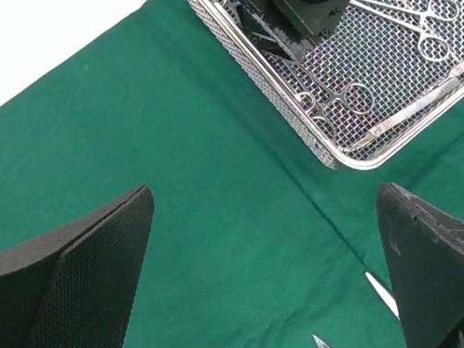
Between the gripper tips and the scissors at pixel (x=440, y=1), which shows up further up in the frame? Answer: the scissors at pixel (x=440, y=1)
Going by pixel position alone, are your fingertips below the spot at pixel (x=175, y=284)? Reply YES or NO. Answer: NO
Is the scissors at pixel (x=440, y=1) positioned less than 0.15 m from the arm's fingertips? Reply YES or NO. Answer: NO
